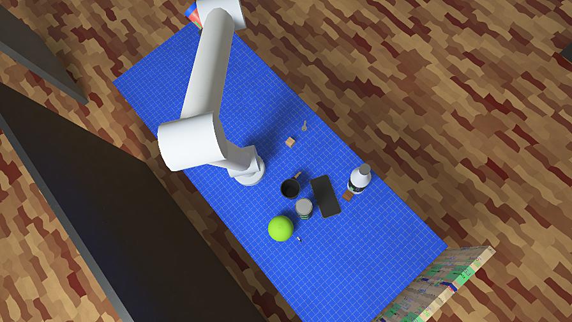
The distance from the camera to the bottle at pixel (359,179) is 1001 mm.
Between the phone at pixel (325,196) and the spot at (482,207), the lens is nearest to the phone at pixel (325,196).
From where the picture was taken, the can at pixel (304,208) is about 1028 mm away.
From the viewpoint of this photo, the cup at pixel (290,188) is 1181 mm away.
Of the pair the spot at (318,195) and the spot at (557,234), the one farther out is the spot at (557,234).
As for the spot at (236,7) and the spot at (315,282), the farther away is the spot at (315,282).
